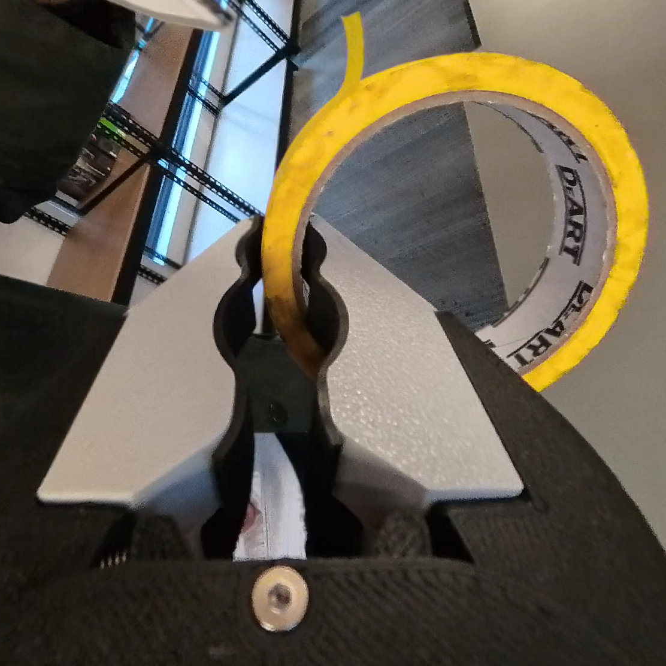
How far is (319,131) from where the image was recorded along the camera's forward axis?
0.10m

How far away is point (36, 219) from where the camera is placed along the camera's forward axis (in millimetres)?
1757

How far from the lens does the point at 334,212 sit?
1.88 meters

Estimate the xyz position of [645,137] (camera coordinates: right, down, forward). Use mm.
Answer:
(265, -173, 420)

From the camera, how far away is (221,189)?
1793mm

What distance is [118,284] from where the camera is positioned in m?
1.30

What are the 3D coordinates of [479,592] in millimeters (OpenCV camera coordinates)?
(15, 26, 57)

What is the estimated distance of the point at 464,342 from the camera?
0.09 meters

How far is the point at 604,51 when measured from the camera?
1.555 feet

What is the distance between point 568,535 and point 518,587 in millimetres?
10

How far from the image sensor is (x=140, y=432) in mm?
73

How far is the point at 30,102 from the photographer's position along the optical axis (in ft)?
0.85

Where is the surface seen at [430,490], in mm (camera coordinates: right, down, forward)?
(12, 20, 70)
